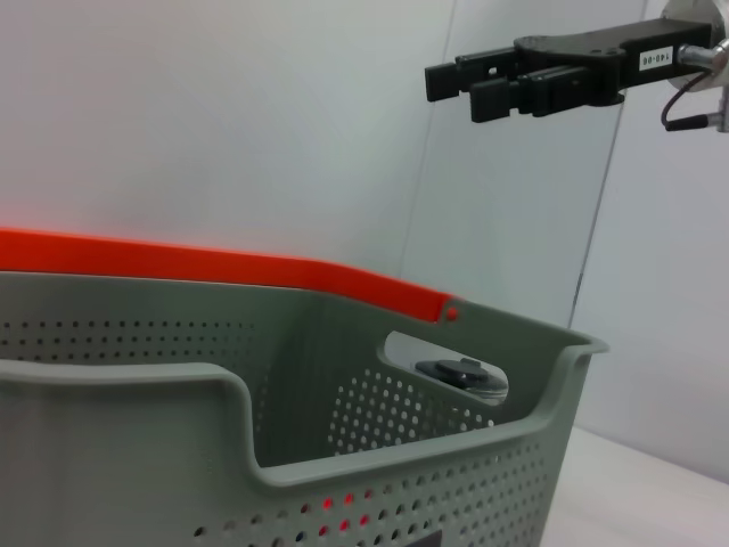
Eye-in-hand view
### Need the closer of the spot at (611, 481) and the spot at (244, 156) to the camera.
the spot at (244, 156)

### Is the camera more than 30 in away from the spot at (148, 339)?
no

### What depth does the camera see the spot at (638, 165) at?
34.8 in

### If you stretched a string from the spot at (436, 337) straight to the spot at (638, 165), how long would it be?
20.7 in

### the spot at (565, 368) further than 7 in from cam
yes

